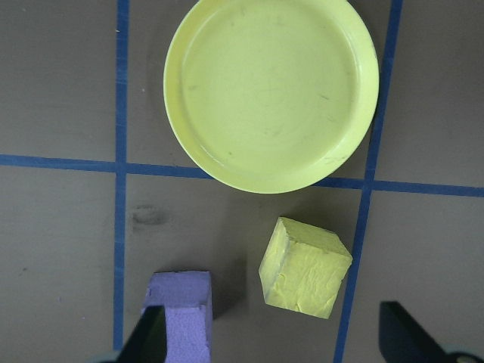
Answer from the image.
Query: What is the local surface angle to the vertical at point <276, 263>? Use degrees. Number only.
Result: 3
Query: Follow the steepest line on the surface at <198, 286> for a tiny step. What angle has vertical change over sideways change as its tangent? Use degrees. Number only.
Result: 89
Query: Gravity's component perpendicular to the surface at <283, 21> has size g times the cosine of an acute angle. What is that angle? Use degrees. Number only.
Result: 1
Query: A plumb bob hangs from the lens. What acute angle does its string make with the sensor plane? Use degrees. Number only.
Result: 77
